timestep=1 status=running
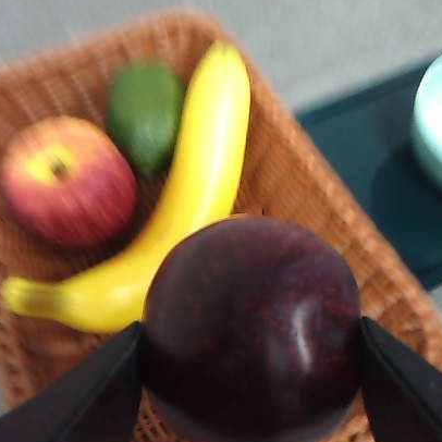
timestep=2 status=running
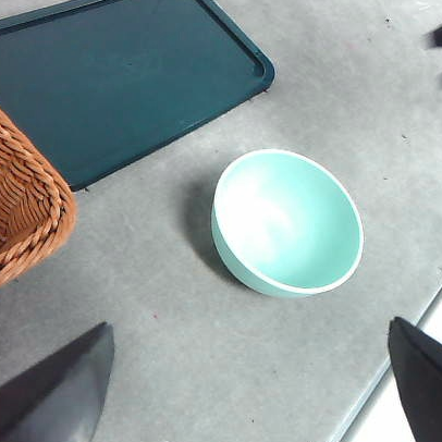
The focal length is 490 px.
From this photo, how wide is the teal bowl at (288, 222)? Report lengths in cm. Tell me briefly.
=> 12.0 cm or so.
